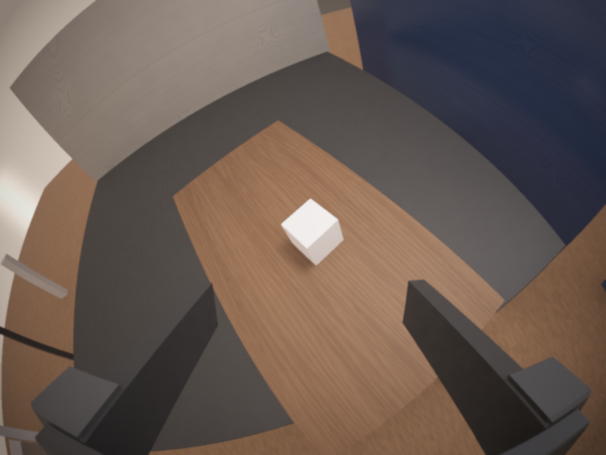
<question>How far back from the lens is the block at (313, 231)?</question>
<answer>35.8cm</answer>
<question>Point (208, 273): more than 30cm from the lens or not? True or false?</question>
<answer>true</answer>
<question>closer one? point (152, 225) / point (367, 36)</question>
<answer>point (152, 225)</answer>
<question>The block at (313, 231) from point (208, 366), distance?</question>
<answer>26.4cm</answer>
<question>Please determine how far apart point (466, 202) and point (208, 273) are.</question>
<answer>45.8cm</answer>
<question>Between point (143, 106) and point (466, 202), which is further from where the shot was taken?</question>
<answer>point (143, 106)</answer>
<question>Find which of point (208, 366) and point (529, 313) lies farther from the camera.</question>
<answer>point (529, 313)</answer>
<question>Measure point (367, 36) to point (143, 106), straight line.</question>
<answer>82.6cm</answer>
